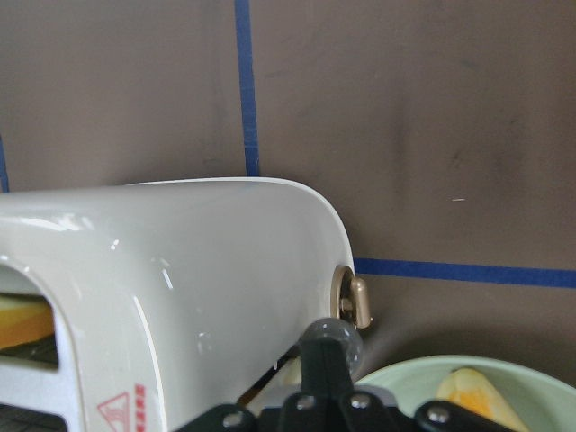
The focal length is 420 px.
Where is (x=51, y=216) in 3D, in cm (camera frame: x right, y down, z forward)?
(-7.4, 0.0, 13.0)

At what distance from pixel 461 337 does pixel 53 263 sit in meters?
0.216

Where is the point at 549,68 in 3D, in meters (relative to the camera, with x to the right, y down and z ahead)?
(0.128, -0.073, 0.206)

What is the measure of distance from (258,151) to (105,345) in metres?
0.173

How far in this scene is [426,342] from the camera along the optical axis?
0.253m

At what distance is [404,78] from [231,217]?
13.5 cm

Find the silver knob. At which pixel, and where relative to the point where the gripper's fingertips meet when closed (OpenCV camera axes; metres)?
(352, 302), offset (0.021, -0.012, 0.060)

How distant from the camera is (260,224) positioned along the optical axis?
0.172m

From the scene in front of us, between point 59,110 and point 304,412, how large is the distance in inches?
12.52

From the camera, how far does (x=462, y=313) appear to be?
0.243m

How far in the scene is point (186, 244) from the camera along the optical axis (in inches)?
5.25

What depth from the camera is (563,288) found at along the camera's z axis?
22.1 centimetres

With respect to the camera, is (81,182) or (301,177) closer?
(301,177)

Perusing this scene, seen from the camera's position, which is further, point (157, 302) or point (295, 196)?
point (295, 196)

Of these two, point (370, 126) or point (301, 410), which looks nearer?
point (301, 410)

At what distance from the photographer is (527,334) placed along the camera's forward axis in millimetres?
232

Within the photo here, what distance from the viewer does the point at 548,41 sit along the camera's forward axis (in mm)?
204

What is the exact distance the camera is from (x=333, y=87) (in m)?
0.247
